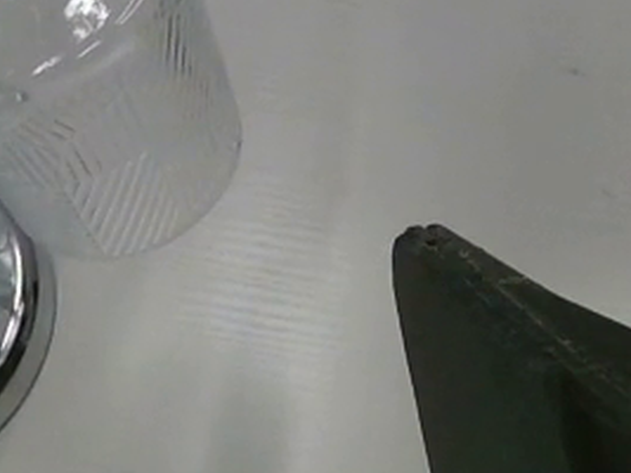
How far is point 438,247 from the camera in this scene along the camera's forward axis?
141 mm

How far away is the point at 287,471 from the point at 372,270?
0.289 feet

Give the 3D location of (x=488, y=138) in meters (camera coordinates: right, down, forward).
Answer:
(0.075, -0.044, 0.420)

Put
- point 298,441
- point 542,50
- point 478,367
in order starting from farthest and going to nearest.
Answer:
1. point 542,50
2. point 298,441
3. point 478,367

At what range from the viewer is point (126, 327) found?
1.252 feet

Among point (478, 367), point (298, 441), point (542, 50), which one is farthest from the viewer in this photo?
point (542, 50)

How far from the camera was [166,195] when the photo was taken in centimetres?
21.9

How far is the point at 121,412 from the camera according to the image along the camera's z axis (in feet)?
1.205

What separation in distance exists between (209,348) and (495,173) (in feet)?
0.473

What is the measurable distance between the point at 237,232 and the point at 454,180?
0.317 feet

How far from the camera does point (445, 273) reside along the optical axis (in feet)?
0.435

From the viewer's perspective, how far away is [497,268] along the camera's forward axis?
0.129 meters

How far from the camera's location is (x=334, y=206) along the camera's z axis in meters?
0.406

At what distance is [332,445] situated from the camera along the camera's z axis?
1.194ft

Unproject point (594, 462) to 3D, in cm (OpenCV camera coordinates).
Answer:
(2.5, 2.0, 9.1)

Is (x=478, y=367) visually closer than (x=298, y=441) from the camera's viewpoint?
Yes

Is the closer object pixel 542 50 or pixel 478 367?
pixel 478 367

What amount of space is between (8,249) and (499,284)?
0.297 m

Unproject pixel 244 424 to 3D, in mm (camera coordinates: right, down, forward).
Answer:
(-28, 72, 367)

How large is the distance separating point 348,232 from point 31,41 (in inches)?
9.38

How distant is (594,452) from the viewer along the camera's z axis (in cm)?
9.0

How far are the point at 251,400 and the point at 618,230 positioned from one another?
0.166m
